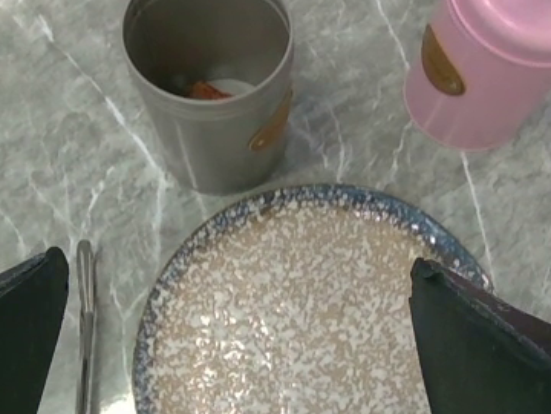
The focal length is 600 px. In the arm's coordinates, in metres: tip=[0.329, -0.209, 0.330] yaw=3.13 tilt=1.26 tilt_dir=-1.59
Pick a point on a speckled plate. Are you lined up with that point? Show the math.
Speckled plate: at (282, 396)
Where the gripper would land if lowered straight down: (251, 378)
Error right in the image ≈ 0.022 m
Error up in the image ≈ -0.013 m
Image right, in the arm's axes = (cos(yaw), sin(yaw)) = (cos(3.13), sin(3.13)) = (-1.000, 0.012)
Image up, in the arm's axes = (-sin(yaw), cos(yaw)) = (-0.012, -1.000)
Move = error right × image right + error up × image up = 0.022 × (-1.000, 0.012) + (-0.013) × (-0.012, -1.000) = (-0.022, 0.013) m
New position = tip + move = (0.329, -0.209) + (-0.022, 0.013) = (0.307, -0.196) m
Length of the move = √((-0.022)² + 0.013²) = 0.026 m
Lined up (within 0.02 m)? 0.026 ≥ 0.02, so no
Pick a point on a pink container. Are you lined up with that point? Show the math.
Pink container: at (510, 28)
Where the gripper would land if lowered straight down: (251, 378)
Error right in the image ≈ 0.153 m
Error up in the image ≈ 0.186 m
Image right, in the arm's axes = (cos(yaw), sin(yaw)) = (cos(3.13), sin(3.13)) = (-1.000, 0.012)
Image up, in the arm's axes = (-sin(yaw), cos(yaw)) = (-0.012, -1.000)
Move = error right × image right + error up × image up = 0.153 × (-1.000, 0.012) + 0.186 × (-0.012, -1.000) = (-0.155, -0.184) m
New position = tip + move = (0.329, -0.209) + (-0.155, -0.184) = (0.174, -0.393) m
Length of the move = √((-0.155)² + (-0.184)²) = 0.241 m
Lined up (within 0.02 m)? 0.241 ≥ 0.02, so no
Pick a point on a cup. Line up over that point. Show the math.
Cup: at (207, 23)
Where the gripper would land if lowered straight down: (251, 378)
Error right in the image ≈ -0.035 m
Error up in the image ≈ 0.237 m
Image right, in the arm's axes = (cos(yaw), sin(yaw)) = (cos(3.13), sin(3.13)) = (-1.000, 0.012)
Image up, in the arm's axes = (-sin(yaw), cos(yaw)) = (-0.012, -1.000)
Move = error right × image right + error up × image up = -0.035 × (-1.000, 0.012) + 0.237 × (-0.012, -1.000) = (0.032, -0.237) m
New position = tip + move = (0.329, -0.209) + (0.032, -0.237) = (0.361, -0.446) m
Length of the move = √(0.032² + (-0.237)²) = 0.239 m
Lined up already (within 0.02 m)? 0.239 ≥ 0.02, so no
